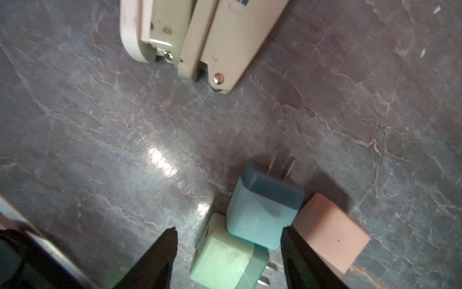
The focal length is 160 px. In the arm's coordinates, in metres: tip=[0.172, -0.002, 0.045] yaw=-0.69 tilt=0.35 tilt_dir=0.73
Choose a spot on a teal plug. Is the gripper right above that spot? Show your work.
Teal plug: at (262, 212)
Where the gripper would land: (227, 217)
Gap right in the picture ≈ 0.024 m
Gap up in the picture ≈ 0.004 m
Picture right, in the arm's axes = (cos(yaw), sin(yaw)) = (cos(-0.69), sin(-0.69)) = (0.771, -0.637)
Picture up, in the arm's axes = (-sin(yaw), cos(yaw)) = (0.637, 0.771)
Move = gap right * picture right + gap up * picture up = 0.024 * (0.771, -0.637) + 0.004 * (0.637, 0.771) = (0.021, -0.012) m
Goal = tip + move = (0.172, -0.002) + (0.021, -0.012) = (0.193, -0.014) m
Distance to move = sqrt(0.021^2 + (-0.012)^2) = 0.024 m
Lined up (within 0.02 m)? 0.024 >= 0.02, so no
